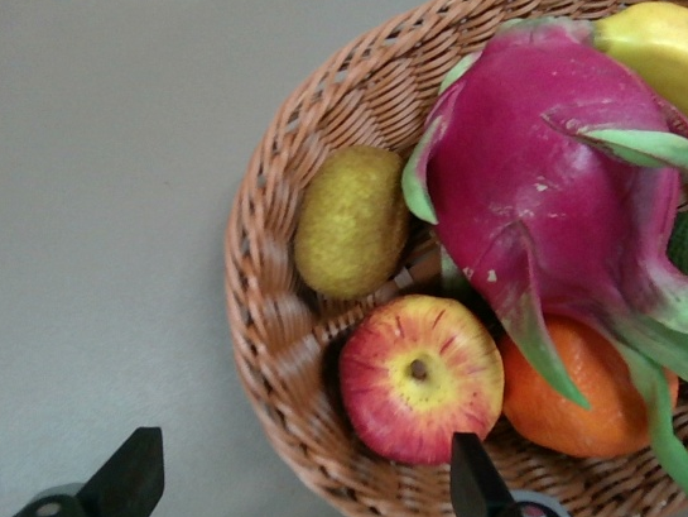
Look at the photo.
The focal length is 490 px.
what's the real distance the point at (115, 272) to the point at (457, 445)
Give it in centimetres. Roughly 20.6 cm.
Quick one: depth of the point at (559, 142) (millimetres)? Somewhere near 169 mm.
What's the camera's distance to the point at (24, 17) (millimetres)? About 275 mm.
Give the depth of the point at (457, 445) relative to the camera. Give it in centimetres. 14.0 cm or so.
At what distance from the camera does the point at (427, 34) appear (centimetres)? Approximately 21.8 cm.
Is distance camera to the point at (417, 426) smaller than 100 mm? No.
